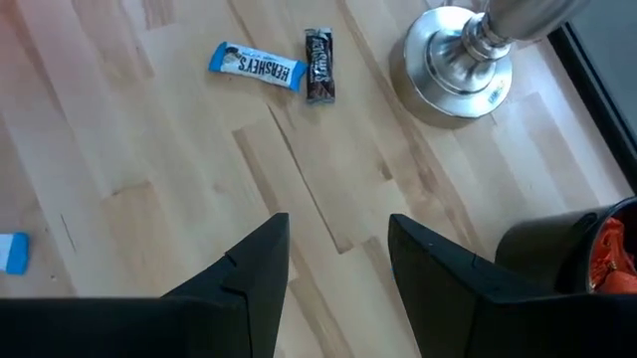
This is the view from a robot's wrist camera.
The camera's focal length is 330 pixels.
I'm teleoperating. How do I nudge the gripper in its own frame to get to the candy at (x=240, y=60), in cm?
left by 8.5 centimeters, then up by 5.1 centimeters, then forward by 24.0 centimeters

